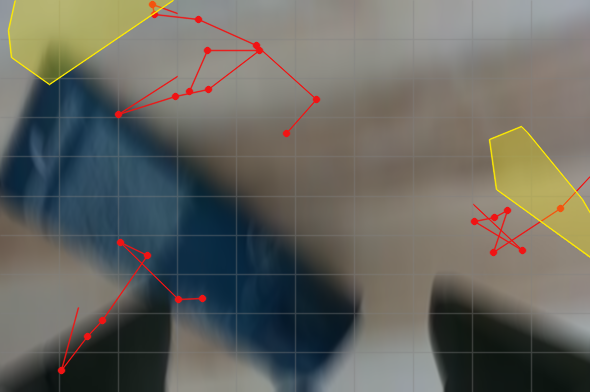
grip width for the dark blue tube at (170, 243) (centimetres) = 4
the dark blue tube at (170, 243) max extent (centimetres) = 11
